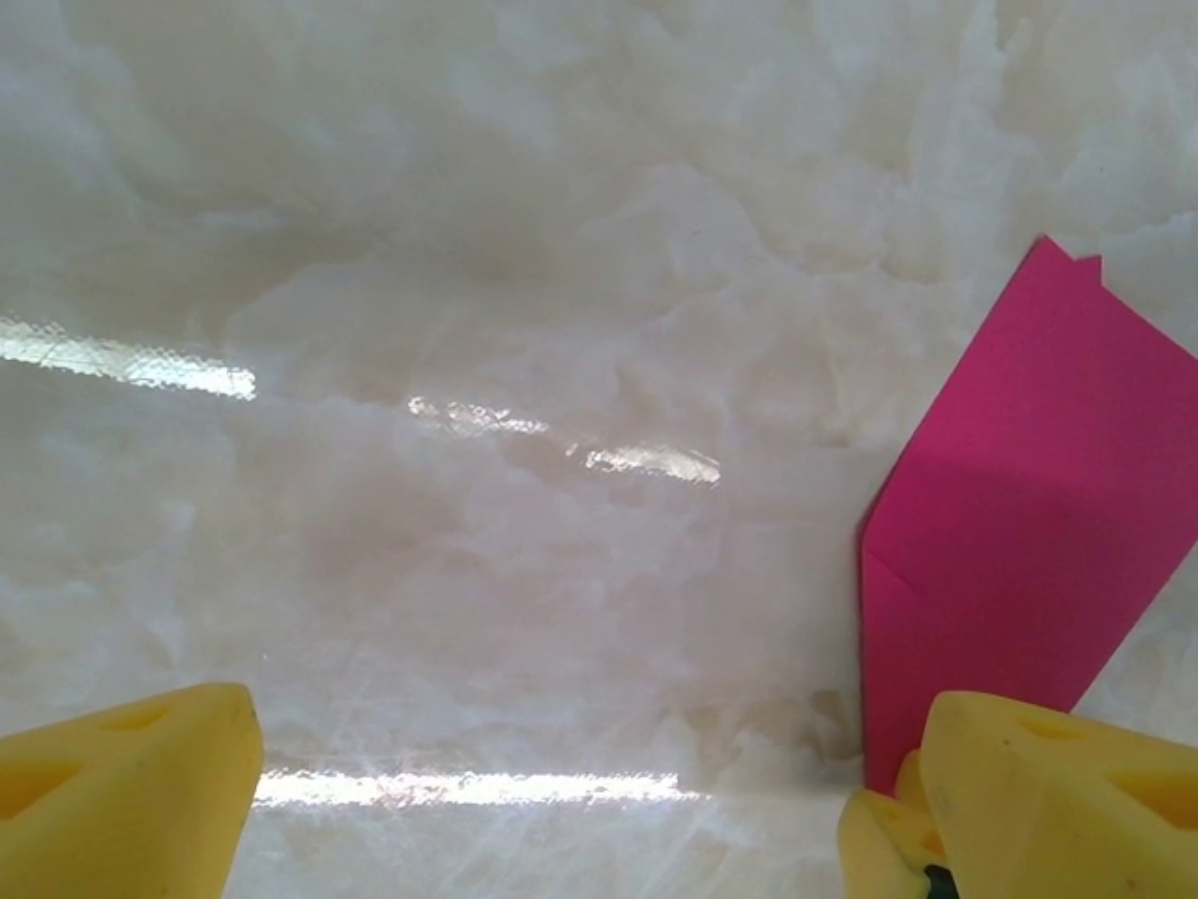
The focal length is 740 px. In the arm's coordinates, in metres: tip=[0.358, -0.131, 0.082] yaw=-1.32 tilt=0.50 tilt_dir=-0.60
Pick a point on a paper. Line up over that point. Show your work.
Paper: pixel (1021, 544)
Where the gripper would land: (469, 577)
Offset right in the picture ≈ 0.157 m
Offset up in the picture ≈ -0.005 m, after correcting for the viewing angle (in raw pixels, the point is above the landing spot)
Picture right, in the arm's axes = (cos(yaw), sin(yaw)) = (cos(-1.32), sin(-1.32)) = (0.248, -0.969)
Picture up, in the arm's axes = (-sin(yaw), cos(yaw)) = (0.969, 0.248)
Move = offset right * picture right + offset up * picture up = 0.157 * (0.248, -0.969) + (-0.005) * (0.969, 0.248) = (0.034, -0.153) m
Target = tip + move = (0.358, -0.131) + (0.034, -0.153) = (0.392, -0.284) m
Length of the move = sqrt(0.034^2 + (-0.153)^2) = 0.157 m
Lined up before moving (within 0.02 m)? 0.157 >= 0.02, so no
